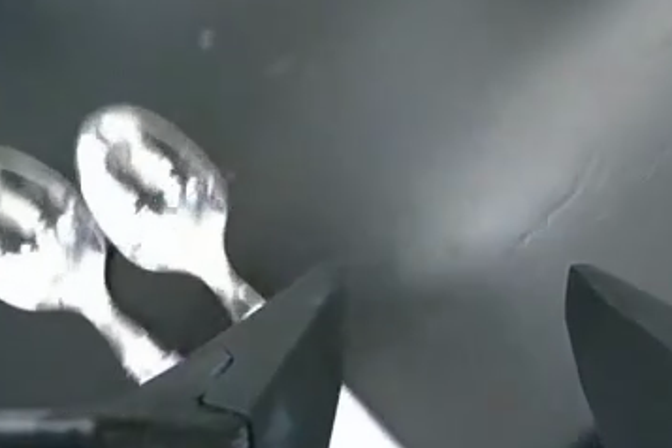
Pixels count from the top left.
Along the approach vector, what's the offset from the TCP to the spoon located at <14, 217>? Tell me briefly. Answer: About 6.2 centimetres, forward only.
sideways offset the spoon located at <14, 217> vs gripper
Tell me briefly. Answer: Approximately 12.1 centimetres left.
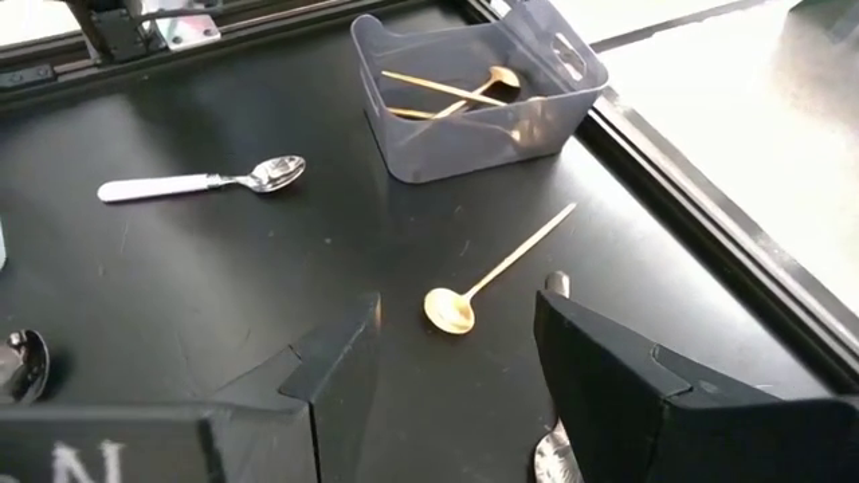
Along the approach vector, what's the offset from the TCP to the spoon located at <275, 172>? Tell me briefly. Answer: About 26.2 centimetres, forward only.
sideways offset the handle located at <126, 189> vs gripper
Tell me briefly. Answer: Approximately 25.5 centimetres left.
